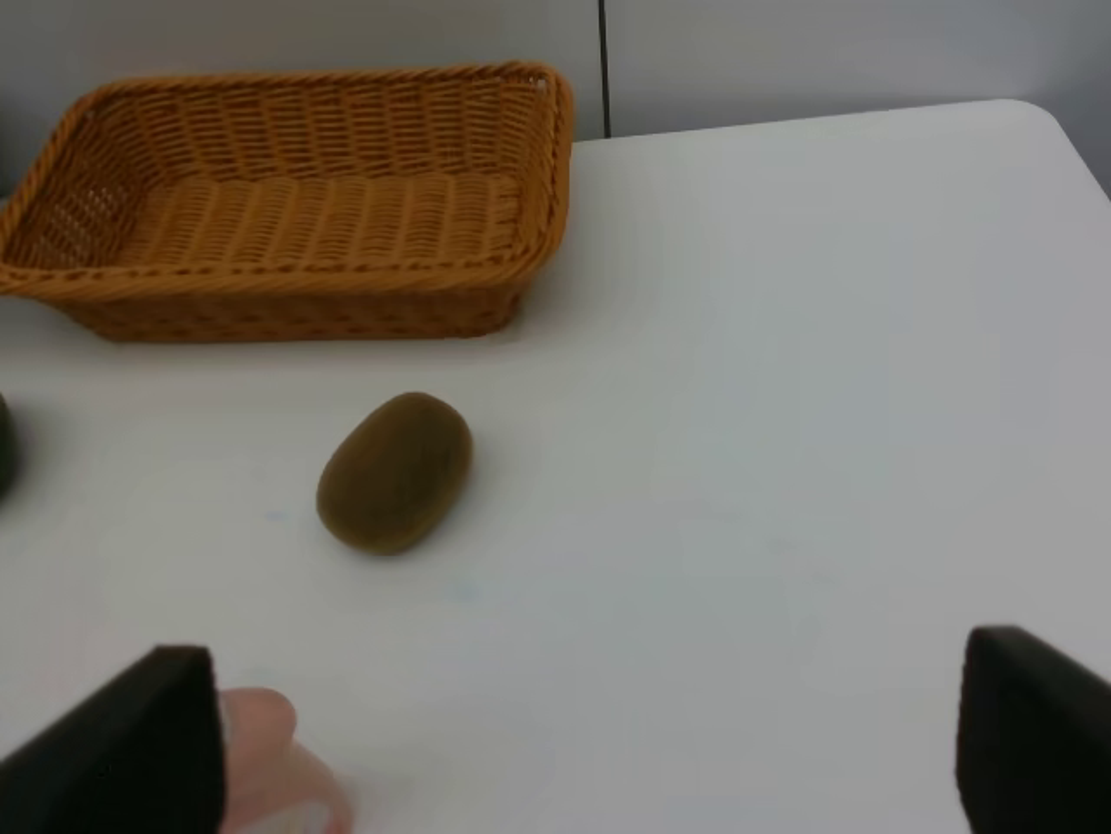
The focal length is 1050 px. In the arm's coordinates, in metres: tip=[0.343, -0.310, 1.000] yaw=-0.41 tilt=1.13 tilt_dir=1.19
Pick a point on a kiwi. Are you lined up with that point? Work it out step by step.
Kiwi: pixel (396, 473)
Where the gripper would land, going straight down: below the picture
Error right in the picture ~ -0.076 m
Error up in the picture ~ 0.230 m
Picture right, in the arm's axes = (cos(yaw), sin(yaw)) = (cos(-0.41), sin(-0.41)) = (0.917, -0.399)
Picture up, in the arm's axes = (-sin(yaw), cos(yaw)) = (0.399, 0.917)
Move = error right * picture right + error up * picture up = -0.076 * (0.917, -0.399) + 0.230 * (0.399, 0.917) = (0.022, 0.241) m
New position = tip + move = (0.343, -0.310) + (0.022, 0.241) = (0.365, -0.069) m
Distance to move = sqrt(0.022**2 + 0.241**2) = 0.242 m
Lined up (within 0.02 m)? 0.242 >= 0.02, so no
